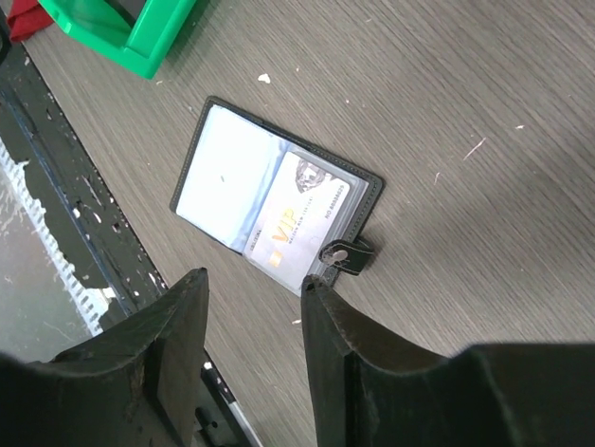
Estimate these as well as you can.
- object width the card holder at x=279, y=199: 98 mm
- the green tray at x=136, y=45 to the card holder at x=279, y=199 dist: 160 mm
